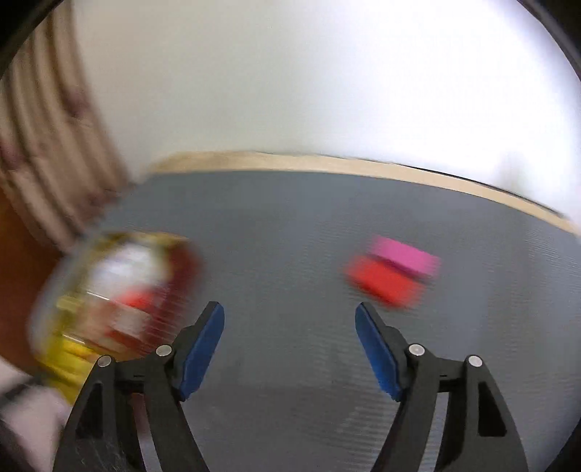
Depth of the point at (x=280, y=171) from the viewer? 372 mm
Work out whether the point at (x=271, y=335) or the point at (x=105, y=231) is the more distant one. the point at (x=105, y=231)
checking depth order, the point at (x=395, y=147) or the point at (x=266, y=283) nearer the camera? the point at (x=266, y=283)
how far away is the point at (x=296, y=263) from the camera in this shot 231 mm
